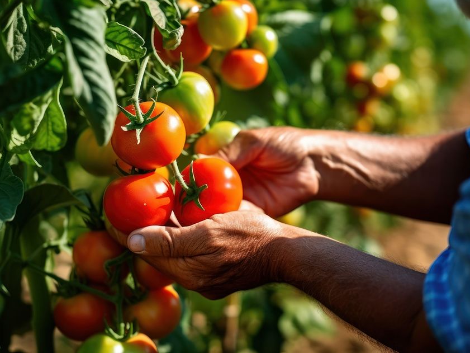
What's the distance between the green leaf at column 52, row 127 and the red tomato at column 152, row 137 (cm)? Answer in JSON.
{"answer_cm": 10}
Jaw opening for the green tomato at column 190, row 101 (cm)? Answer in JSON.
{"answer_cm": 6}
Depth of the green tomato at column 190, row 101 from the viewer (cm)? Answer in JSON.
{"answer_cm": 81}
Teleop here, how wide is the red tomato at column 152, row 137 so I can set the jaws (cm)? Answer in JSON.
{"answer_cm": 7}
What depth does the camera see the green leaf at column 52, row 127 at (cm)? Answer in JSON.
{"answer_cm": 78}
